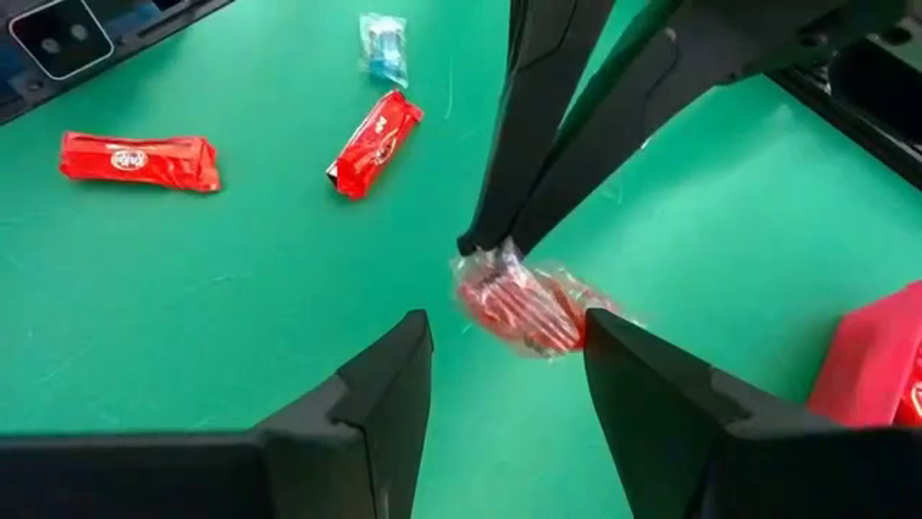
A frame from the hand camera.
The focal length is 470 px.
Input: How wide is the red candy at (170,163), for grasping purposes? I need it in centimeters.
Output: Around 2.5 cm across.
